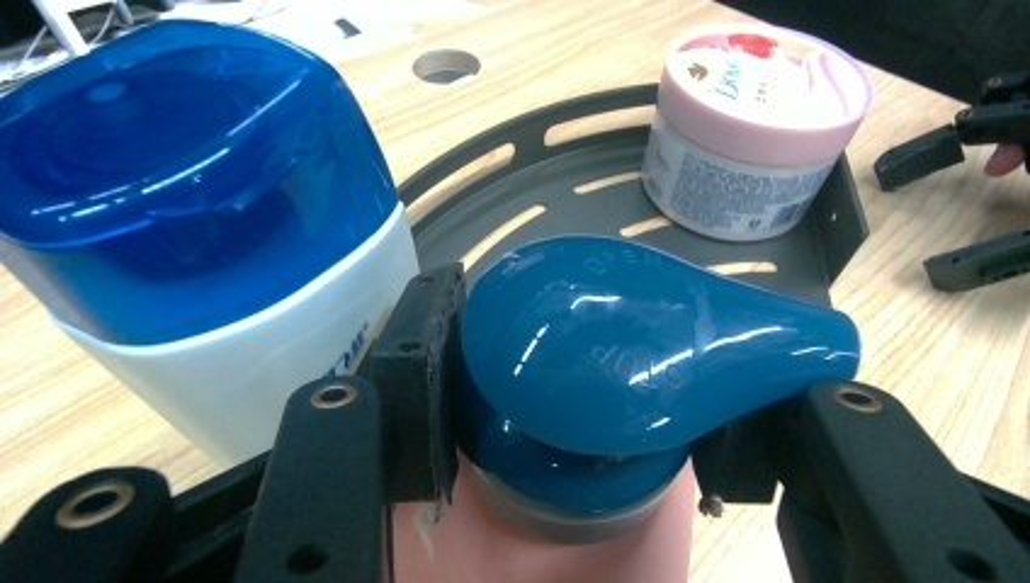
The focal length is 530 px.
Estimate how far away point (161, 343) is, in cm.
6.4
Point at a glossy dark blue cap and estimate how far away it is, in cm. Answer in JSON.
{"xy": [197, 185], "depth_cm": 5.7}
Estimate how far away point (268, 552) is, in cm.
4.9
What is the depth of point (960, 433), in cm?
21.4
